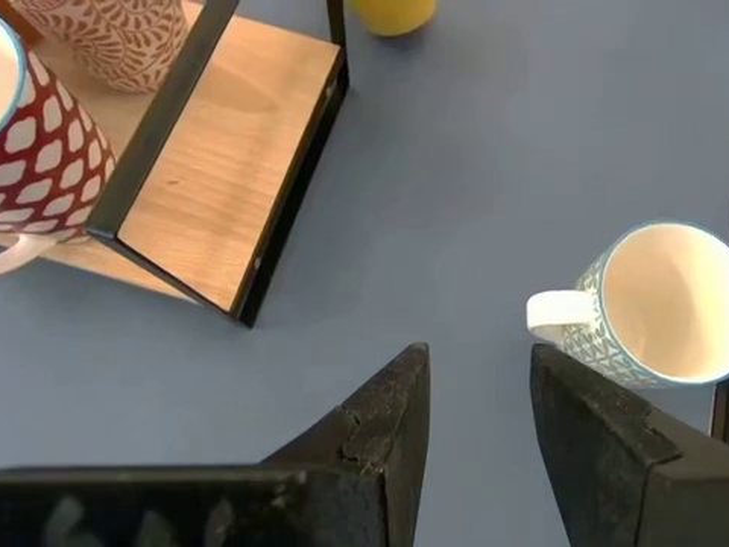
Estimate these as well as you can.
Input: I need the distance from the fingertips to the white blue-rimmed mug at x=656, y=319.
Options: 40.9 cm | 74.1 cm | 22.6 cm
Output: 22.6 cm
Input: My hand camera: how far up or down to the red-and-white patterned mug at x=29, y=152 from my aim?
Options: up 3.5 cm | down 3.5 cm
Output: up 3.5 cm
Input: The red-and-white patterned mug at x=29, y=152, left of the hand or right of it?
Options: left | right
Output: left
Input: How far must the end effector move forward until its tips are level with the red-and-white patterned mug at x=29, y=152?
Options: 11.9 cm | 34.6 cm | 24.3 cm | 17.0 cm
Output: 11.9 cm
